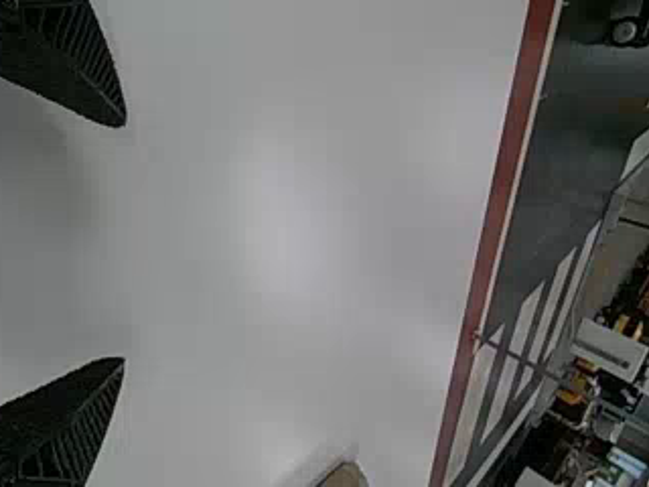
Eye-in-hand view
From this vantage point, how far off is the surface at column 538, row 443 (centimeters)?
Around 783.6 centimeters.
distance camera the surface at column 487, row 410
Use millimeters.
4901 millimeters from the camera.
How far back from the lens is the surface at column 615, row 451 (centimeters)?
889.8 centimeters or so.
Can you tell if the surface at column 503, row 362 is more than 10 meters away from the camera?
Nope.
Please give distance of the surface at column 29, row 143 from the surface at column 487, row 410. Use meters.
My estimate is 5.438 meters.
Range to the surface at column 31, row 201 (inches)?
Somewhere near 6.9 inches.
